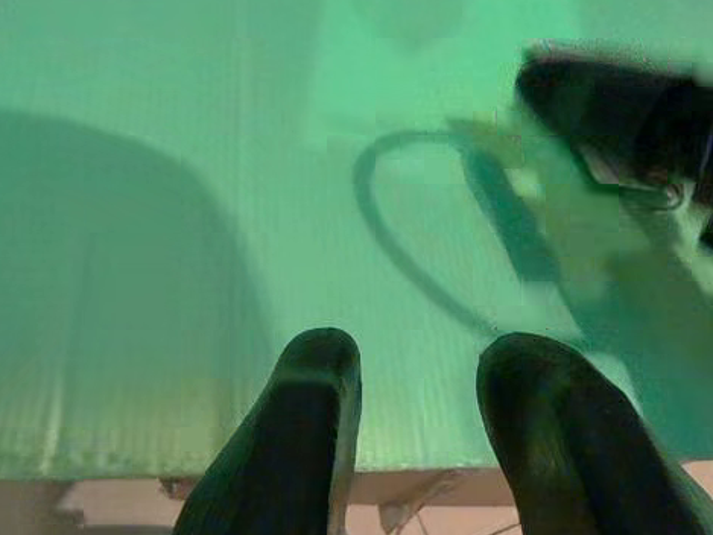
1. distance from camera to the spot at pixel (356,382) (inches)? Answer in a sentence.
The spot at pixel (356,382) appears at a camera distance of 3.7 in.
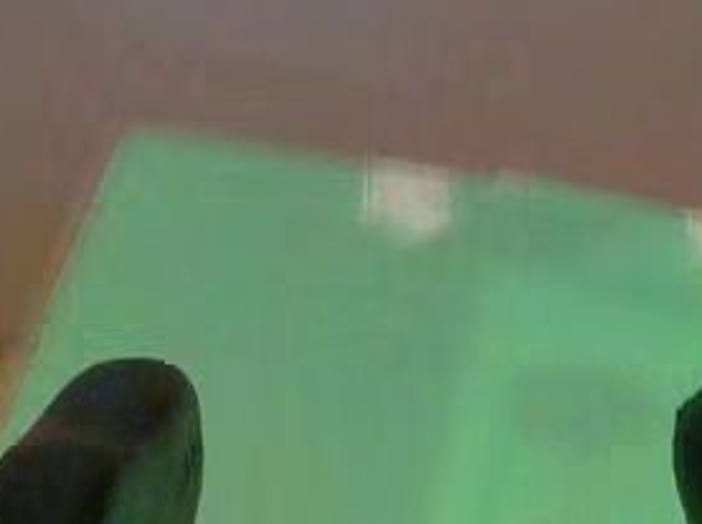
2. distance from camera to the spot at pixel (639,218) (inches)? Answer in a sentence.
The spot at pixel (639,218) appears at a camera distance of 16.1 in.
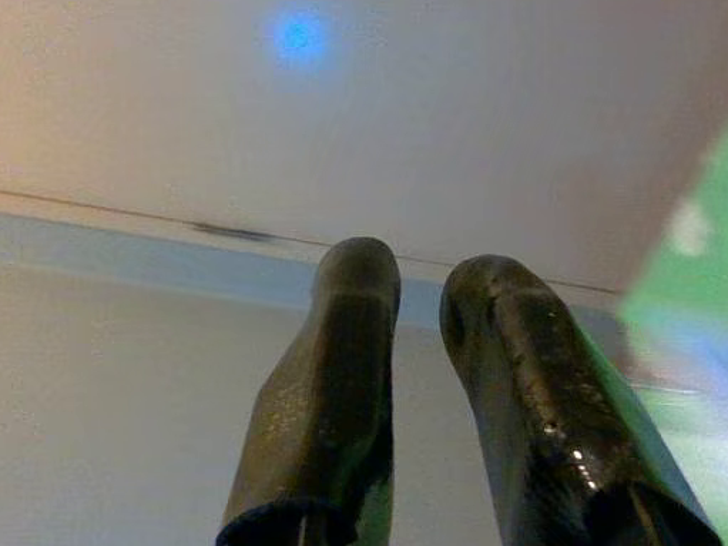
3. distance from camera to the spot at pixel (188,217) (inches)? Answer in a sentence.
The spot at pixel (188,217) appears at a camera distance of 33.8 in.
